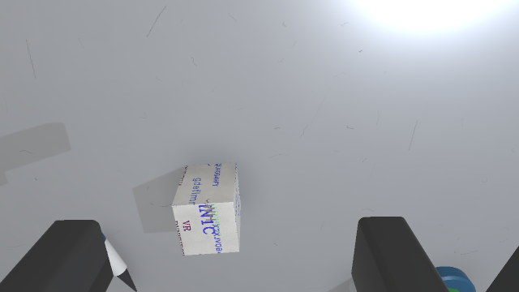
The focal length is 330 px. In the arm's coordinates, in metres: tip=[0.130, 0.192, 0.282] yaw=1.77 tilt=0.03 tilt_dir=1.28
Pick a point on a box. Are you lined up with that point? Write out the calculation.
Box: at (208, 209)
Spot straight below the gripper: (243, 61)
Gap right in the image ≈ -0.036 m
Gap up in the image ≈ -0.120 m
Image right, in the arm's axes = (cos(yaw), sin(yaw)) = (cos(1.77), sin(1.77)) = (-0.198, 0.980)
Image up, in the arm's axes = (-sin(yaw), cos(yaw)) = (-0.980, -0.198)
Move = gap right × image right + gap up × image up = -0.036 × (-0.198, 0.980) + (-0.120) × (-0.980, -0.198) = (0.125, -0.012) m
New position = tip + move = (0.130, 0.192) + (0.125, -0.012) = (0.255, 0.180) m
Length of the move = √(0.125² + (-0.012)²) = 0.126 m
Lined up (within 0.02 m)? 0.126 ≥ 0.02, so no
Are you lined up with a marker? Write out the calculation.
Marker: at (118, 265)
Spot straight below the gripper: (243, 61)
Gap right in the image ≈ -0.166 m
Gap up in the image ≈ -0.248 m
Image right, in the arm's axes = (cos(yaw), sin(yaw)) = (cos(1.77), sin(1.77)) = (-0.198, 0.980)
Image up, in the arm's axes = (-sin(yaw), cos(yaw)) = (-0.980, -0.198)
Move = gap right × image right + gap up × image up = -0.166 × (-0.198, 0.980) + (-0.248) × (-0.980, -0.198) = (0.276, -0.114) m
New position = tip + move = (0.130, 0.192) + (0.276, -0.114) = (0.406, 0.078) m
Length of the move = √(0.276² + (-0.114)²) = 0.299 m
Lined up (within 0.02 m)? 0.299 ≥ 0.02, so no
